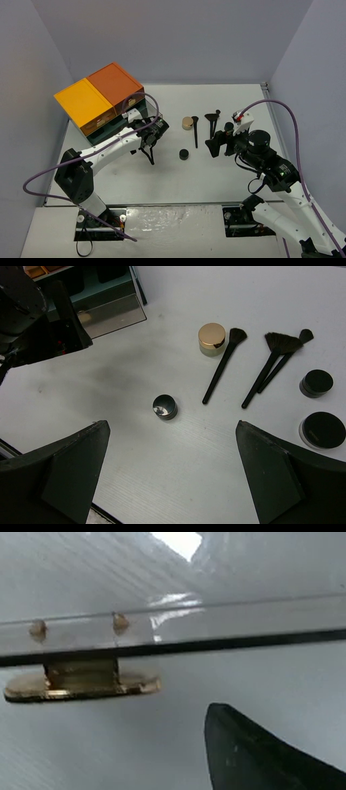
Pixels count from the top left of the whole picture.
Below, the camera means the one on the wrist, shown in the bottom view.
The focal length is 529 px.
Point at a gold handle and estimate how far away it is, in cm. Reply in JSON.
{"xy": [82, 683], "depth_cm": 24.9}
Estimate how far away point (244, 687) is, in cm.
25.3
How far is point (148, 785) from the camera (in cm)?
25.8
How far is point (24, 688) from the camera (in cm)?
24.9
